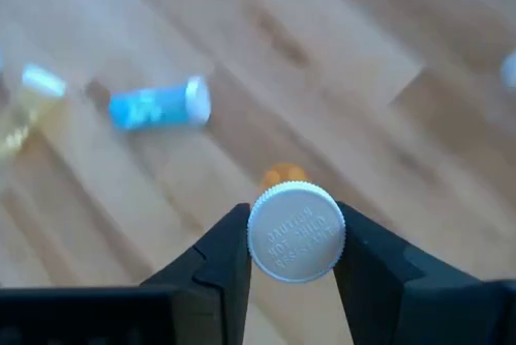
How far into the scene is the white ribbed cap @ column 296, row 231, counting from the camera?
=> approximately 8.9 cm
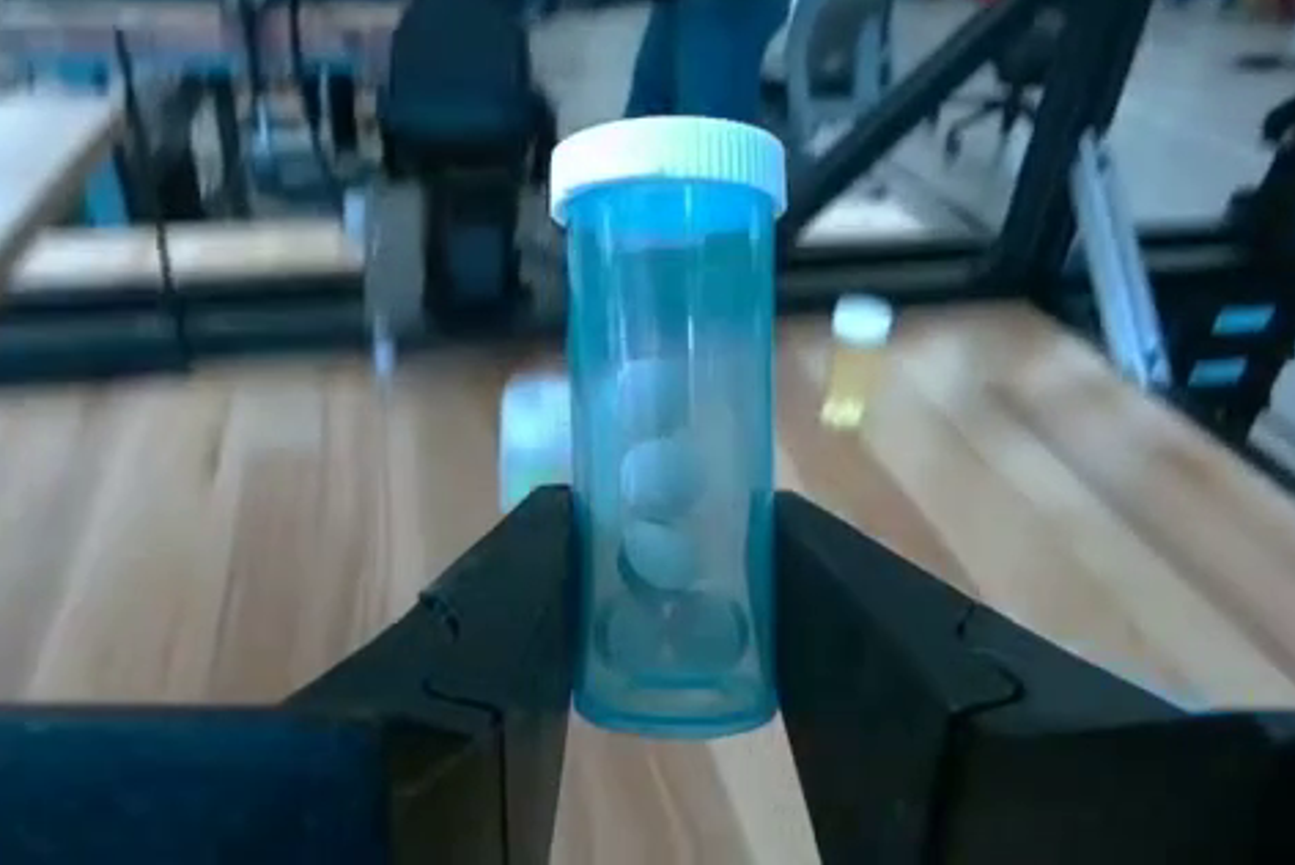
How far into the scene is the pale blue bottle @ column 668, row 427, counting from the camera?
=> approximately 9.1 cm
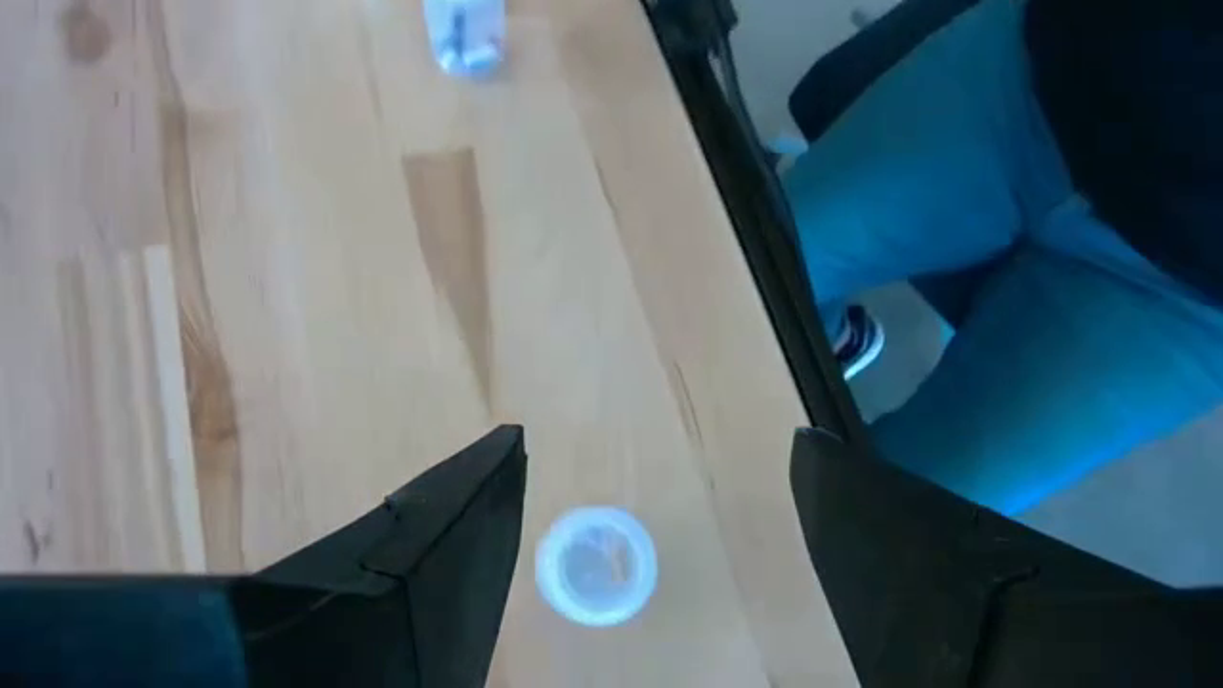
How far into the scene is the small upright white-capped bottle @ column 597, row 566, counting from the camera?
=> approximately 22.2 cm
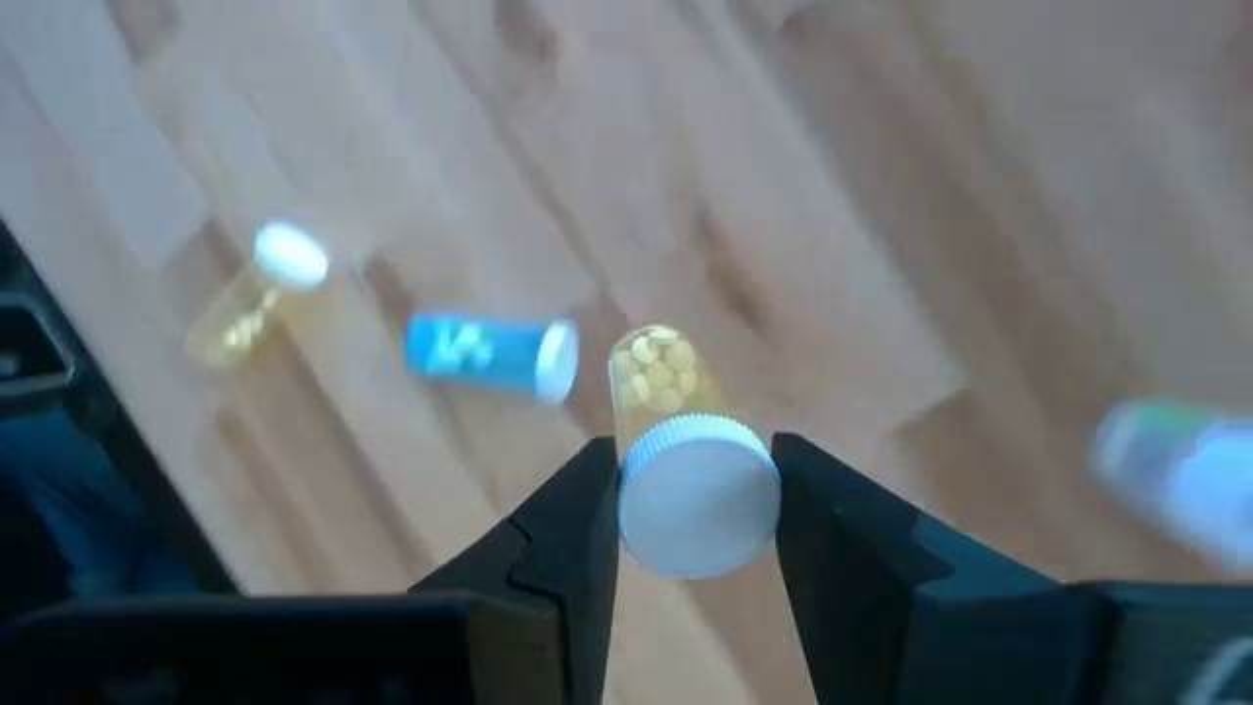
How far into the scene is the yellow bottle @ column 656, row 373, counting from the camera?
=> approximately 15.6 cm
